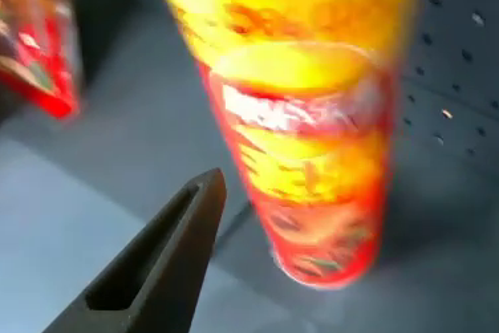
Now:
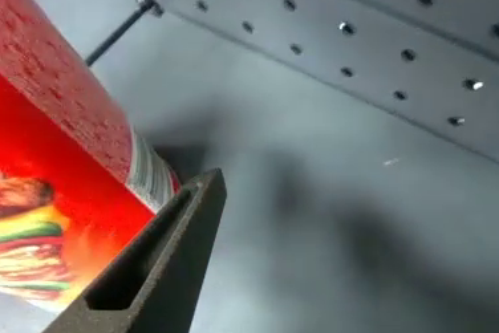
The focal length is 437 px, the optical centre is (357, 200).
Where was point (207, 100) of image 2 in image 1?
hidden
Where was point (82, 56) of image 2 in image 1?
hidden
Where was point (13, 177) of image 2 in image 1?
[361, 210]
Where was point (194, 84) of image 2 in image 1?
hidden
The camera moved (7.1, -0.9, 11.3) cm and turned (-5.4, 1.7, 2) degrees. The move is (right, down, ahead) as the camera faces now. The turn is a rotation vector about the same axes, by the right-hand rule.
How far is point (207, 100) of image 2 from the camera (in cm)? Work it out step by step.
Same point in image 1: hidden, so can't triangulate
Depth by eye ≈ 18.6 cm
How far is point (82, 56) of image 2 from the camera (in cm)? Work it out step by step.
Same point in image 1: hidden, so can't triangulate
Depth by eye ≈ 20.6 cm
